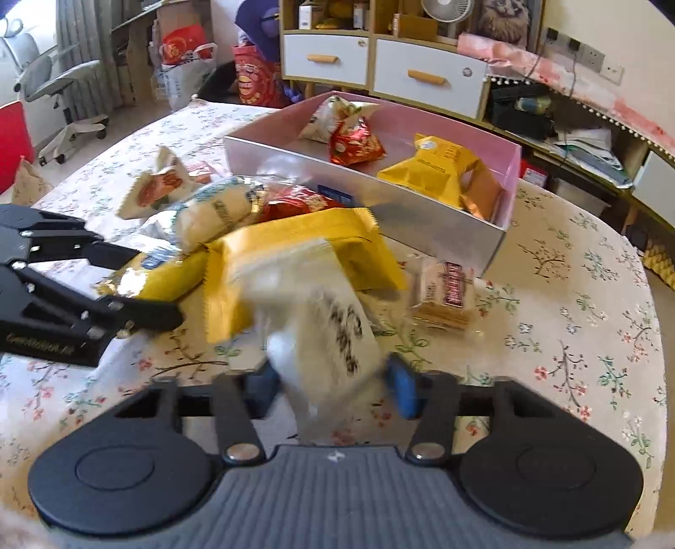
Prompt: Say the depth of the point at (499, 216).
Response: ~228 mm

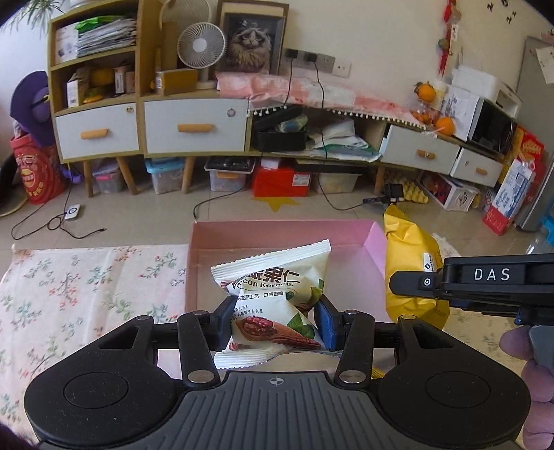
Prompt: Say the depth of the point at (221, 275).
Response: ~137 mm

